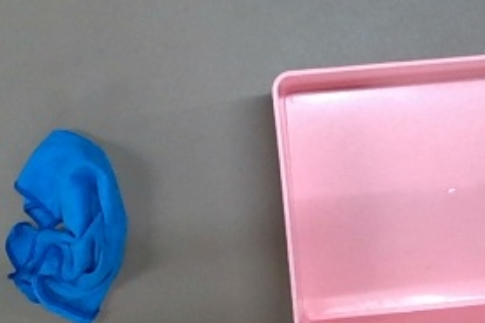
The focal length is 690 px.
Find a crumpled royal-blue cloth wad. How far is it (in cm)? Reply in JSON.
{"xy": [71, 228], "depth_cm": 58.6}
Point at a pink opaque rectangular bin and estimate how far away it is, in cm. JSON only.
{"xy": [478, 202], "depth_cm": 63.6}
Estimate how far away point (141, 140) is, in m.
0.631
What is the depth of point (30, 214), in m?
0.607
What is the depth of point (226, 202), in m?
0.637
